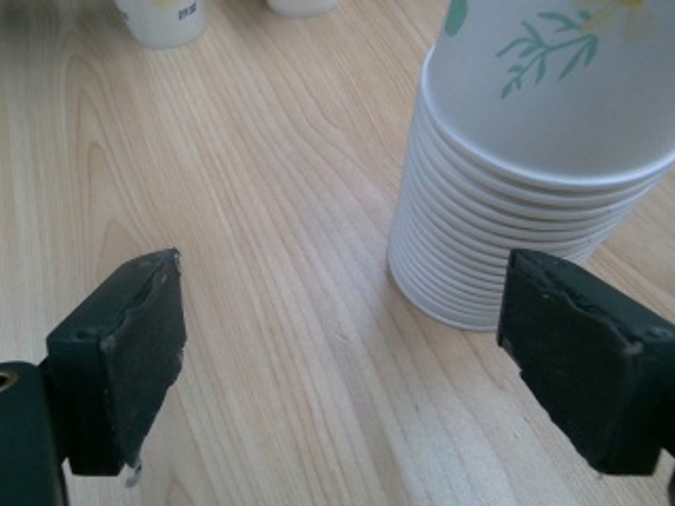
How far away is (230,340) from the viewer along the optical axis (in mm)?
191

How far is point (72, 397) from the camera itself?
6.3 cm

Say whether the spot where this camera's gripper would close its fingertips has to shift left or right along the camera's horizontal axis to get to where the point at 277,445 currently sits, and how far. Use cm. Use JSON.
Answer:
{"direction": "left", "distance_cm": 2.3}

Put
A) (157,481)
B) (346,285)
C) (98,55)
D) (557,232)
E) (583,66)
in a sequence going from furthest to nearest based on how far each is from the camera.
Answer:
(98,55)
(346,285)
(157,481)
(557,232)
(583,66)

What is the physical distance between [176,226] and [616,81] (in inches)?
7.29

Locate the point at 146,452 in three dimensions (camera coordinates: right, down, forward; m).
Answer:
(-0.072, 0.076, 0.167)

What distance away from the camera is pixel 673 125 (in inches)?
4.16

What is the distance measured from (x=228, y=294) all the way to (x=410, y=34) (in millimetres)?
207

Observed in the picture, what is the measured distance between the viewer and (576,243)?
0.455 feet

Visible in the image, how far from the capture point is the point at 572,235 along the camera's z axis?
134 mm

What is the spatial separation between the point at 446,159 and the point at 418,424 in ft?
0.333

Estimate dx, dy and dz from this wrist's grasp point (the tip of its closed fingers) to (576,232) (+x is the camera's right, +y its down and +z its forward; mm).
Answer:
(66, -14, 20)

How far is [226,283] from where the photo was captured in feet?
0.670

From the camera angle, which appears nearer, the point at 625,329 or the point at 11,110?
the point at 625,329

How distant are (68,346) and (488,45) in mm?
99

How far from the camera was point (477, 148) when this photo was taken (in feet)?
0.385

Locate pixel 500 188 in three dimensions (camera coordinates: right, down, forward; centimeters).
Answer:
(4.2, -1.7, 12.1)

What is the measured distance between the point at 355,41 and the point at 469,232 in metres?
0.201

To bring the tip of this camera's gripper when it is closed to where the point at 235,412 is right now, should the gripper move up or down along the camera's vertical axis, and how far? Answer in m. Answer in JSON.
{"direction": "down", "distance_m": 0.054}

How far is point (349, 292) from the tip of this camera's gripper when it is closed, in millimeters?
91

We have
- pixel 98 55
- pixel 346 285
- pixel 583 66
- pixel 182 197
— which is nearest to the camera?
pixel 583 66

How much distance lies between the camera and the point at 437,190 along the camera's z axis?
140 millimetres

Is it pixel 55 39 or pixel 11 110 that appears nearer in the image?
pixel 11 110

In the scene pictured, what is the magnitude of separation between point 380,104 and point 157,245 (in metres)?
0.146

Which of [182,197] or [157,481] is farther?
[182,197]

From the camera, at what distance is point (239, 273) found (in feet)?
0.679

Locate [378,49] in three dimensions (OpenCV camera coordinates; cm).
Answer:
(2.5, -12.7, 28.9)
